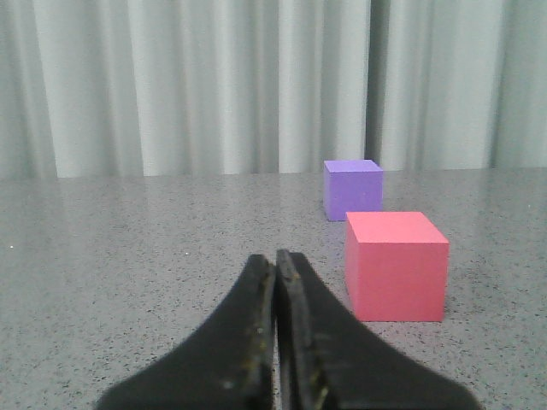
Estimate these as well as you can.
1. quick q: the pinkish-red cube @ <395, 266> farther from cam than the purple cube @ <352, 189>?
no
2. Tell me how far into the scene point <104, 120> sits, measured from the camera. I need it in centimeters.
72.6 centimeters
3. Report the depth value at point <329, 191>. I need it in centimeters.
48.2 centimeters
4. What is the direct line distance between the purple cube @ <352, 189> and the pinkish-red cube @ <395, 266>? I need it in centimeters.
20.1 centimeters
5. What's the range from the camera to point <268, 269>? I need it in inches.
4.3 inches
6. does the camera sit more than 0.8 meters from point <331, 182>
no
